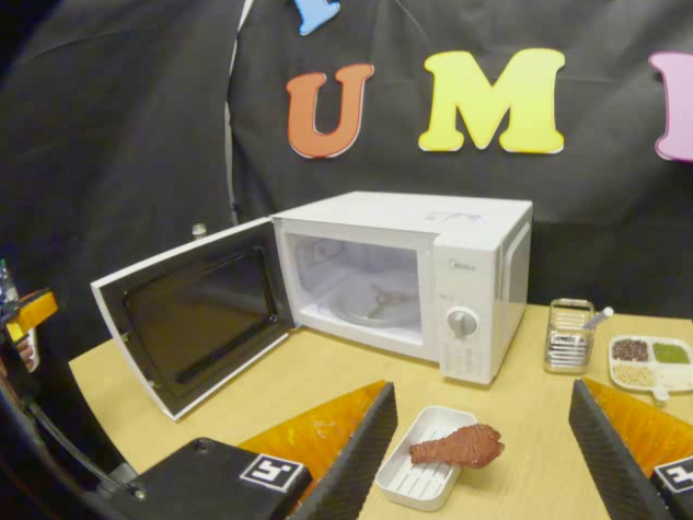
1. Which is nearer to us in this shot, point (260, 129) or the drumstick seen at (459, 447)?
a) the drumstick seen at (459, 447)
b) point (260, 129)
a
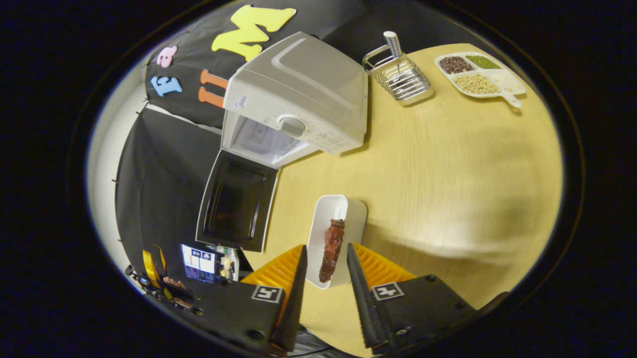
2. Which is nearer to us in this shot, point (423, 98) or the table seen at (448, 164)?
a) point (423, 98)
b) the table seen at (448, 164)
b
